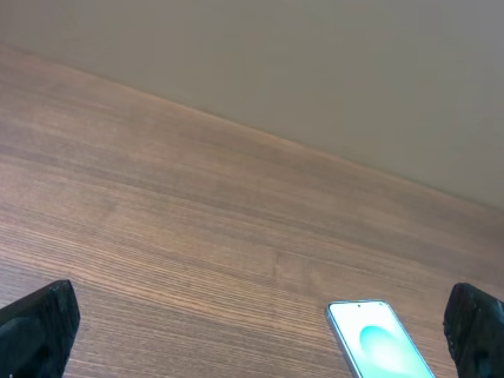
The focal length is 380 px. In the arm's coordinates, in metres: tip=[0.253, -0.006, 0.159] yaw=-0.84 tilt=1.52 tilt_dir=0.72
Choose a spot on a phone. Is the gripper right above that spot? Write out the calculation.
Phone: at (380, 352)
Going straight down, the gripper lands: below the image
Error right in the image ≈ 0.160 m
Error up in the image ≈ 0.135 m
Image right, in the arm's axes = (cos(yaw), sin(yaw)) = (cos(-0.84), sin(-0.84)) = (0.667, -0.745)
Image up, in the arm's axes = (-sin(yaw), cos(yaw)) = (0.745, 0.667)
Move = error right × image right + error up × image up = 0.160 × (0.667, -0.745) + 0.135 × (0.745, 0.667) = (0.207, -0.029) m
Goal = tip + move = (0.253, -0.006) + (0.207, -0.029) = (0.460, -0.035) m
Distance to move = √(0.207² + (-0.029)²) = 0.209 m
Lined up (within 0.02 m)? 0.209 ≥ 0.02, so no
